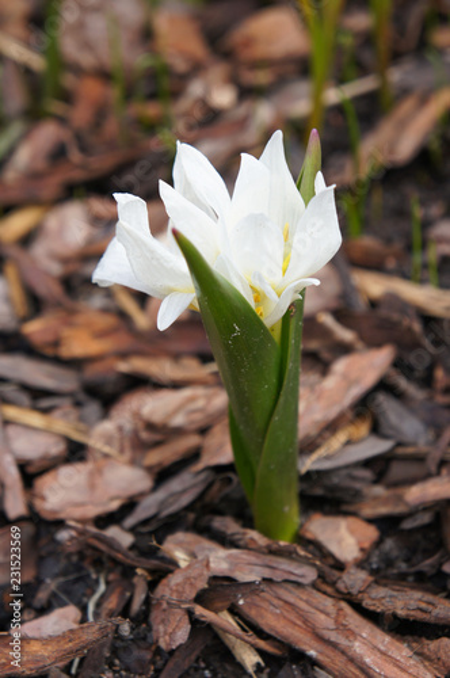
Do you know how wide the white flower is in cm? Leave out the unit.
6.6
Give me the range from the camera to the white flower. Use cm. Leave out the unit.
30.2
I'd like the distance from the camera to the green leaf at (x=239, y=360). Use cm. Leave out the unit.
30.7
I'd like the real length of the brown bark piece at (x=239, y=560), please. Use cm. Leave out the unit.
4.9
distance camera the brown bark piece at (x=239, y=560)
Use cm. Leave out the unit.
34.8
